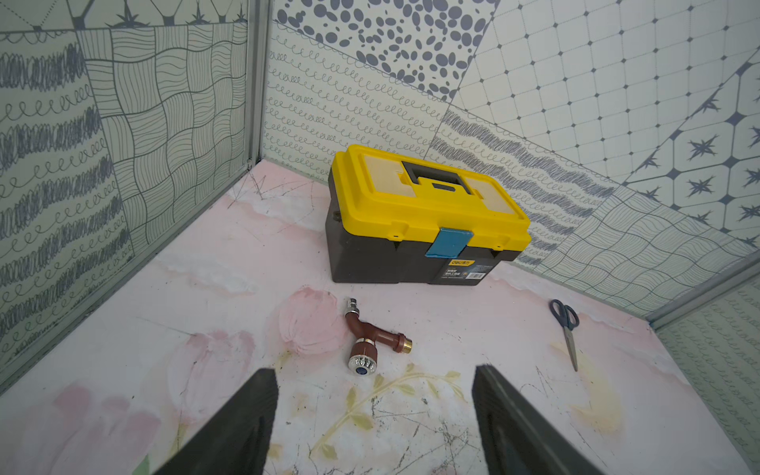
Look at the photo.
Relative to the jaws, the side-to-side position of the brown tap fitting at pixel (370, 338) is 0.6 centimeters left.
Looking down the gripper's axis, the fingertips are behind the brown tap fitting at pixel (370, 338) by 22.6 centimeters.
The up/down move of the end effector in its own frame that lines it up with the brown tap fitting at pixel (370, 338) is 22.5 centimeters down.
